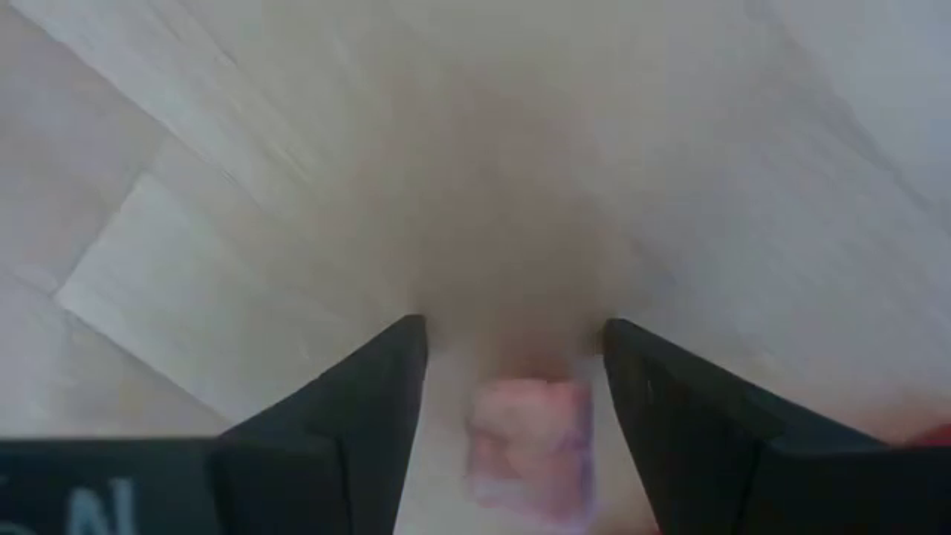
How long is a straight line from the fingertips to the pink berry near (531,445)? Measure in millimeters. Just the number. 20
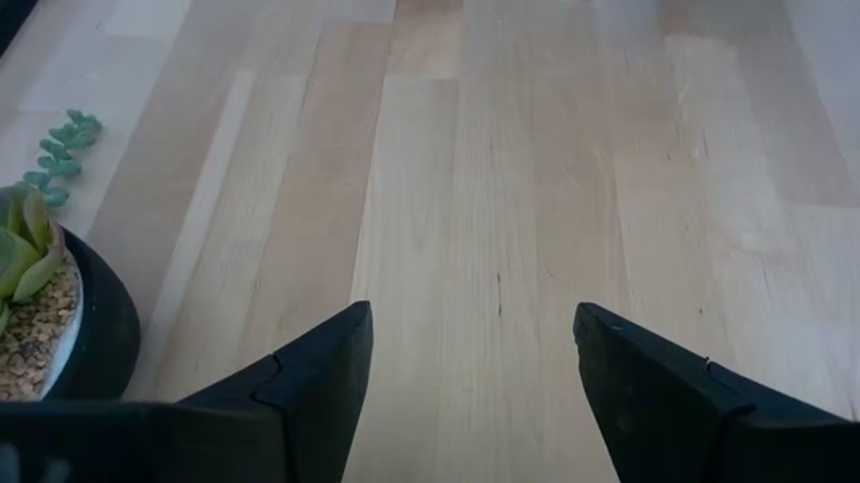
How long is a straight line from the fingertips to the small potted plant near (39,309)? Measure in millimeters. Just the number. 147
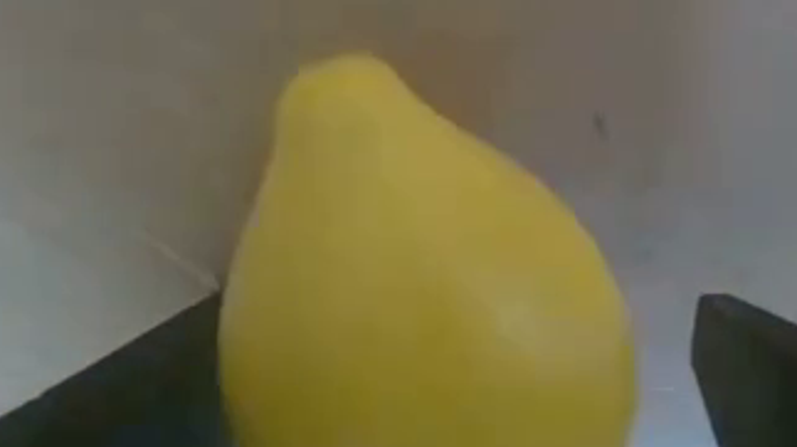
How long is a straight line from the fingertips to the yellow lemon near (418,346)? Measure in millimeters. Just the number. 38
